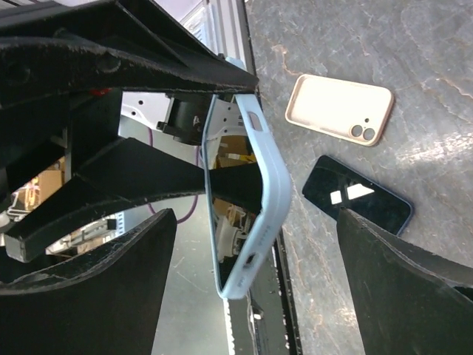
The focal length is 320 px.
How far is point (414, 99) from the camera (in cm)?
38.5
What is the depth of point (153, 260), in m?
0.117
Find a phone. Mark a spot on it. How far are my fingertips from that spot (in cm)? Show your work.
Where the fingertips would meet: pixel (255, 216), depth ≈ 14.9 cm
Phone: pixel (336, 188), depth ≈ 43.3 cm
Forward = object depth - fingertip depth = 43.3 - 14.9 = 28.4 cm
Right of the fingertips ≈ 10.6 cm
Down from the fingertips ≈ -0.3 cm
Straight-line distance = √(forward² + right² + down²) = √(28.4² + 10.6² + (-0.3)²) = 30.3 cm
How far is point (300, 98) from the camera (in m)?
0.490
